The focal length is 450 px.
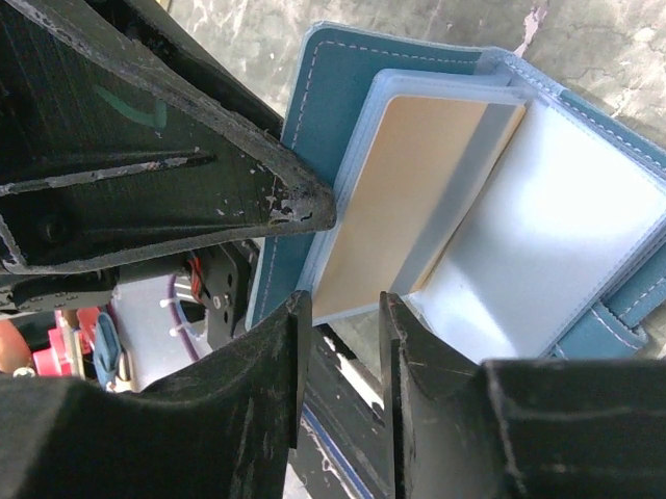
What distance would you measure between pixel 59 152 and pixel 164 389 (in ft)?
0.246

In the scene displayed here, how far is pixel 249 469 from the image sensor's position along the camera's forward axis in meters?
0.072

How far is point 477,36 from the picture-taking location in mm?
150

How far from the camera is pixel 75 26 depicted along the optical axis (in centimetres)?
9.5

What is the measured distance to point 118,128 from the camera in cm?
11.4

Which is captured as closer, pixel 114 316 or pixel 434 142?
pixel 434 142

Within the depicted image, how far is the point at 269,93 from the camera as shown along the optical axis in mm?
264

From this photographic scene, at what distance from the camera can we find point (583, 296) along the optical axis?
119mm

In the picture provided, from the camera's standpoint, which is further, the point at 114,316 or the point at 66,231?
the point at 114,316

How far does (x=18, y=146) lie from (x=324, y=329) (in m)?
0.178

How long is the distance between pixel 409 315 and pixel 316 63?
0.221 ft

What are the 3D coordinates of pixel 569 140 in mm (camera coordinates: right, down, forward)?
(65, -30, 119)

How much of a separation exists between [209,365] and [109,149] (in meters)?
0.063

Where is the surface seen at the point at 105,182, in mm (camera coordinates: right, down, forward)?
(-59, -17, 121)

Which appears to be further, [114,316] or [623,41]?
[114,316]

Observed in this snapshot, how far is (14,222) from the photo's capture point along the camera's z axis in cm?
11.4

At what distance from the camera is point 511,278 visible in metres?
0.139

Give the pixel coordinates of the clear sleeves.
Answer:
(548, 228)
